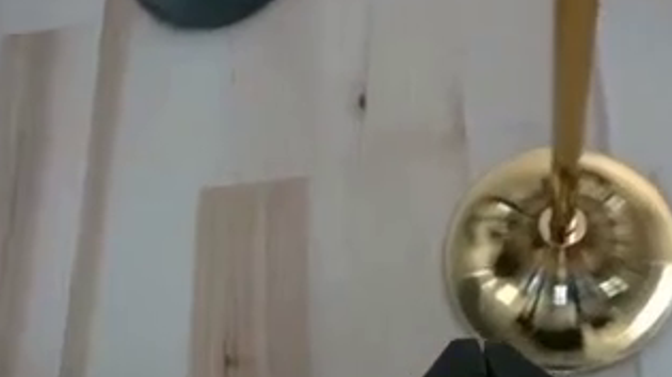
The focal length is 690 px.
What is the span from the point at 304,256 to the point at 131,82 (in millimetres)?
99

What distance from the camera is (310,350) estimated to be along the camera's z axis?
20.4 centimetres

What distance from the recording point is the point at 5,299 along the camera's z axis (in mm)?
242

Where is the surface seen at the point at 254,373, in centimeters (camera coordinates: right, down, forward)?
(-2.4, 5.6, 20.6)

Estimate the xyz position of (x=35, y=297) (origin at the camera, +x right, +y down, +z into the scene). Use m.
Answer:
(-0.099, 0.037, 0.239)

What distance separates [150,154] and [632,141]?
0.160 metres

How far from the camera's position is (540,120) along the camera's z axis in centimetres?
21.1

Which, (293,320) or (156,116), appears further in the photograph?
(156,116)

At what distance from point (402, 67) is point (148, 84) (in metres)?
0.093

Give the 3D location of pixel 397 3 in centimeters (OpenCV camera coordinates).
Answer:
(2.2, -6.4, 24.5)

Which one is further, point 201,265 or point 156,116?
point 156,116

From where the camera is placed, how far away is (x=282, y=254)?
0.718 feet

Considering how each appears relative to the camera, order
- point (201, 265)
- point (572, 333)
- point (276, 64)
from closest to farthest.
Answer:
point (572, 333) → point (201, 265) → point (276, 64)

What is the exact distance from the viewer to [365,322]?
0.202 meters

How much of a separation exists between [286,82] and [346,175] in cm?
4.4

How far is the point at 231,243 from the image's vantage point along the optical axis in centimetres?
22.6

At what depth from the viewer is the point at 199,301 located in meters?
0.221

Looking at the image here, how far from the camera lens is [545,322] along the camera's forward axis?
0.180 meters

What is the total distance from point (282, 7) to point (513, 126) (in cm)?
9.7

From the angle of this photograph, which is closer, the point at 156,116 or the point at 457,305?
the point at 457,305

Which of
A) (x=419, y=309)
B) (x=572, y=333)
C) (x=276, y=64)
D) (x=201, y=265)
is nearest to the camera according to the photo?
(x=572, y=333)

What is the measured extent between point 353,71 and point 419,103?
2.7 centimetres

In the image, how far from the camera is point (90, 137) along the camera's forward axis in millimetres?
260
